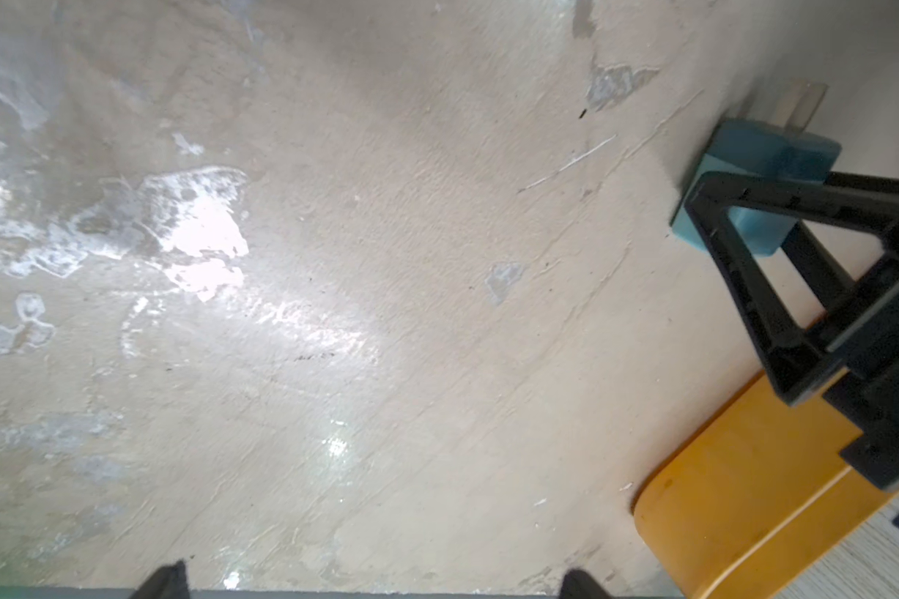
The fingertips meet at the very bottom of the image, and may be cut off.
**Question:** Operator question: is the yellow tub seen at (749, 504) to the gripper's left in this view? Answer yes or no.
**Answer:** no

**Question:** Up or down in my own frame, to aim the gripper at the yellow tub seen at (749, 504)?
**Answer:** Move the gripper down.

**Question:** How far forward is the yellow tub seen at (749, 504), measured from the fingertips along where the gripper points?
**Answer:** 15.0 centimeters from the fingertips.

